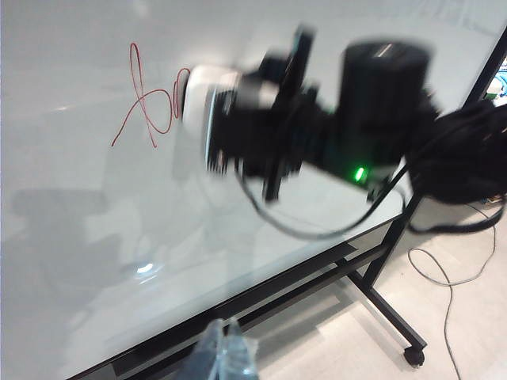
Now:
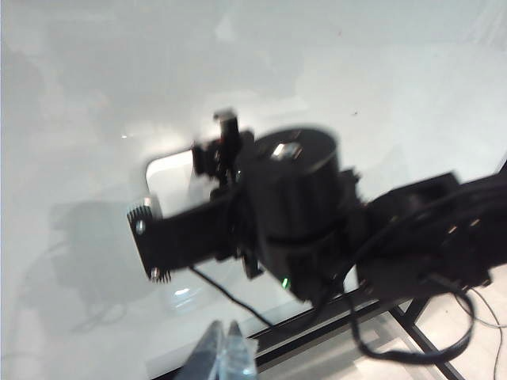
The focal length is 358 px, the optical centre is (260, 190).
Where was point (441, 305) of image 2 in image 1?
[397, 268]
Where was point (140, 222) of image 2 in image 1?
moved
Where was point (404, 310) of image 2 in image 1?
[362, 274]
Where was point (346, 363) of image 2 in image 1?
[309, 328]
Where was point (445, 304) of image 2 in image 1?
[400, 267]
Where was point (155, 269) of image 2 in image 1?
moved
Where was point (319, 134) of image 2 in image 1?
moved
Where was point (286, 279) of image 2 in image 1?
moved
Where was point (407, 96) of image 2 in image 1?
hidden
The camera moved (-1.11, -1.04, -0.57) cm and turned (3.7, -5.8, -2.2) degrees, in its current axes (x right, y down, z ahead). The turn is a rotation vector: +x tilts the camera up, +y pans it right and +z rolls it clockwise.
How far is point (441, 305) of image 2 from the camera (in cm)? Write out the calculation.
Match in image 1: (397, 268)
Lens distortion: small
Corrected for the turn = (397, 268) rotated by (-3.7, 5.8, 2.2) degrees = (439, 303)
Disparity in x = 439 - 441 = -2 px, too small to triangulate
Depth by eye: about 152.6 cm
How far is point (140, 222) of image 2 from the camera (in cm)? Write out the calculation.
Match in image 1: it moved, so can't triangulate
Depth by eye: about 28.2 cm
